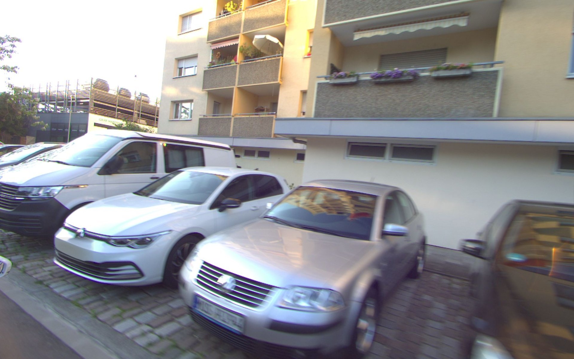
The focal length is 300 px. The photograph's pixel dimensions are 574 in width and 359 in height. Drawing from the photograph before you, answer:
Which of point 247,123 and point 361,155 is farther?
point 247,123

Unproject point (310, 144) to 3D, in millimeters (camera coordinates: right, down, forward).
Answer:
(696, -1292, 9260)

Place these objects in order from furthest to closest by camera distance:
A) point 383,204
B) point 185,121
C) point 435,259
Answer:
point 185,121
point 435,259
point 383,204

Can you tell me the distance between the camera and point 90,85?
34.8 m

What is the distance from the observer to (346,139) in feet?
28.4

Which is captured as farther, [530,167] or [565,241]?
[530,167]

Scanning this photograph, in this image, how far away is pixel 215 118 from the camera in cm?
1685

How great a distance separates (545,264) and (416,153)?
16.5ft

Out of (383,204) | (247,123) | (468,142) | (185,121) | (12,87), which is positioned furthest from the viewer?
(12,87)

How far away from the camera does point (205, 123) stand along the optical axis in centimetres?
1733

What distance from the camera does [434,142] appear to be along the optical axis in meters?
7.42

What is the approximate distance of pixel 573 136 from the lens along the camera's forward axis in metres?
5.56

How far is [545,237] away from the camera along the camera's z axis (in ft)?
10.1

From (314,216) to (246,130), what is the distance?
38.3 ft

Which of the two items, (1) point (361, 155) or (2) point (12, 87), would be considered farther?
(2) point (12, 87)

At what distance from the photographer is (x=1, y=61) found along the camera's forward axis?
26.0 meters

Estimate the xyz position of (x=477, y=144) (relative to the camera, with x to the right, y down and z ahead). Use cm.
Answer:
(449, -98, 699)

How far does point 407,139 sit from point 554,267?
4.57 m

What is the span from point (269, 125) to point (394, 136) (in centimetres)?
840

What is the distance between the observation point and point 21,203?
420cm

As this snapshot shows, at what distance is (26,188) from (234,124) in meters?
12.2

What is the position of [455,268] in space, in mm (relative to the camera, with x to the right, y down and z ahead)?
(3166, 1470, 5583)

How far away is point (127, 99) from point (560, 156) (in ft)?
140
